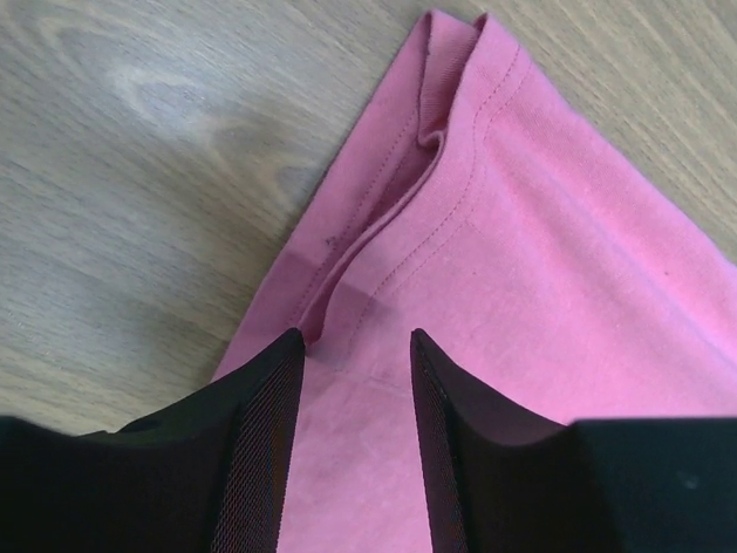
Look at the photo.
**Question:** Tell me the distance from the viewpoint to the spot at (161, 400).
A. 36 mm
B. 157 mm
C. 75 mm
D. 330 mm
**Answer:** B. 157 mm

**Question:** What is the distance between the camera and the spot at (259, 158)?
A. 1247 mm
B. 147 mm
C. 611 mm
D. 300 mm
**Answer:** B. 147 mm

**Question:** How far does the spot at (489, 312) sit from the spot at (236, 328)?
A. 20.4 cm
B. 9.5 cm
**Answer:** B. 9.5 cm

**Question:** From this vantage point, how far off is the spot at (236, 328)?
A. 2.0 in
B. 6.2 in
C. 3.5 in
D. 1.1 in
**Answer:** B. 6.2 in

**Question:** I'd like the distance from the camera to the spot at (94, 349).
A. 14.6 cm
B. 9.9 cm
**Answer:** A. 14.6 cm

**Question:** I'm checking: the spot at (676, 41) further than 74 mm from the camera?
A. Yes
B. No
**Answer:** A. Yes

